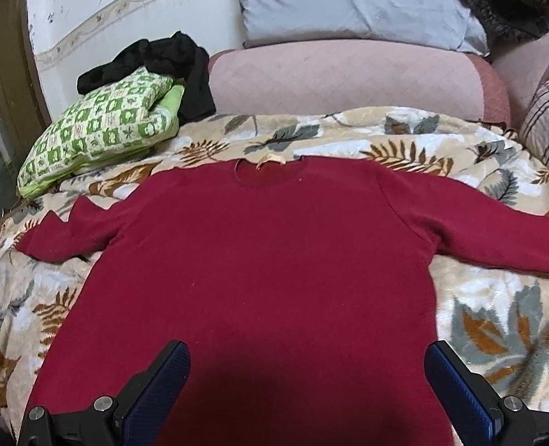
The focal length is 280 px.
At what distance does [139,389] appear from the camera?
0.071 meters

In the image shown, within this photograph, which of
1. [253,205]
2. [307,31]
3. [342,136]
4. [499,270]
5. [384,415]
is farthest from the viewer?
[307,31]

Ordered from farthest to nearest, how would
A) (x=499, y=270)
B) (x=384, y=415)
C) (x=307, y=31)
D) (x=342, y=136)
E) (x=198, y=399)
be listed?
(x=307, y=31) → (x=342, y=136) → (x=499, y=270) → (x=198, y=399) → (x=384, y=415)

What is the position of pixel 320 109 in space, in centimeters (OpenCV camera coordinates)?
(9.1, -24.1, 55.1)

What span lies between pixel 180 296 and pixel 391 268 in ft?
0.617

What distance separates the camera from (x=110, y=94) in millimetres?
529

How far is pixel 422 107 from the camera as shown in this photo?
19.37 inches

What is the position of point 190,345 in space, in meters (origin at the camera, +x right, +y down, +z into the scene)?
(-0.067, 0.092, 0.195)

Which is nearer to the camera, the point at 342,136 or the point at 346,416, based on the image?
the point at 346,416

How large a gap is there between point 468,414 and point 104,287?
0.318 meters

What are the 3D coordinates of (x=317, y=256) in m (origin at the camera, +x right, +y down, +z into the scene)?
(0.039, 0.030, 0.247)

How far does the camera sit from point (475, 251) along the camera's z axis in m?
0.213

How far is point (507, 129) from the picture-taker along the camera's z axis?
1.448 ft

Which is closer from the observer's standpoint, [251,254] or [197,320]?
[197,320]

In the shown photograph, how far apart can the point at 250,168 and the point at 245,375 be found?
0.313 metres

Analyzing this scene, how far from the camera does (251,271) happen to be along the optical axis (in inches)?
9.70

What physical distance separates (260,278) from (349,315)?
0.083 meters

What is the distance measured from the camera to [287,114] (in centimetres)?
56.9

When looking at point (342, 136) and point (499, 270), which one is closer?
point (499, 270)

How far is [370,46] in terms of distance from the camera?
52.5 cm

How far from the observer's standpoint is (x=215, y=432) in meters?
0.140

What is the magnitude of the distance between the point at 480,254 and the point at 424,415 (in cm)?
16.3
